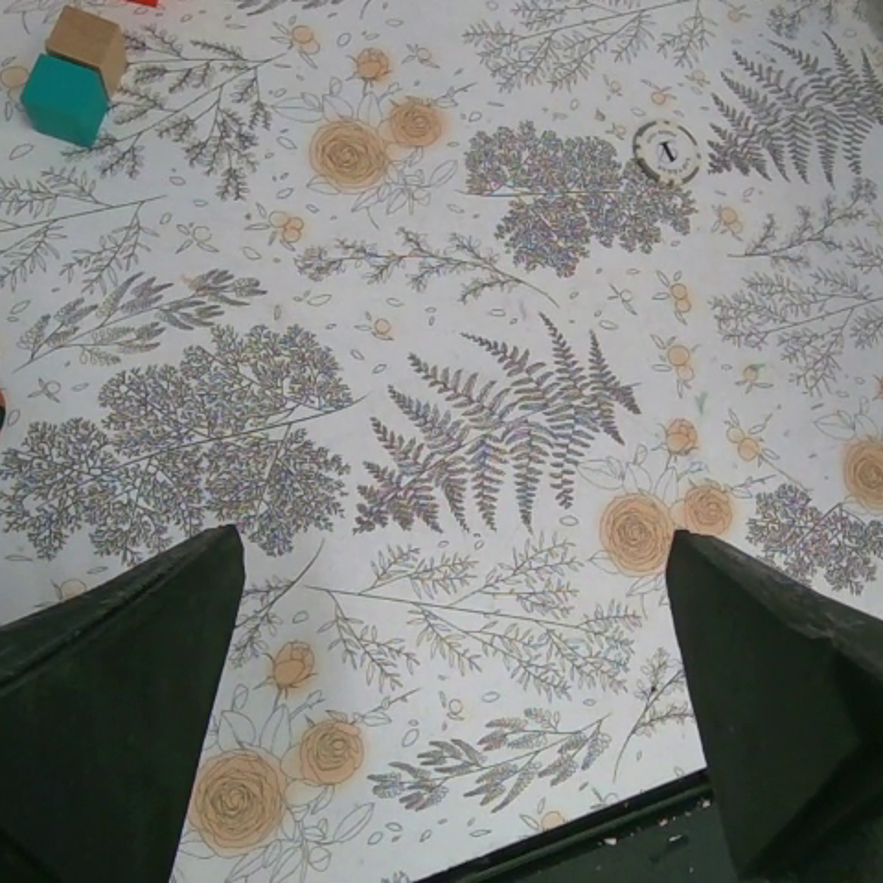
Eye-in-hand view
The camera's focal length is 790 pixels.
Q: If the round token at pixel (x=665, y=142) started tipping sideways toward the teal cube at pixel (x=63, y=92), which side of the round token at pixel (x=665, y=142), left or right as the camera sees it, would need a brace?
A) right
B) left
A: B
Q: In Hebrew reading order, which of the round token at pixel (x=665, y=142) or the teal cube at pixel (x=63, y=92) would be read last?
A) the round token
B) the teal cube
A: B
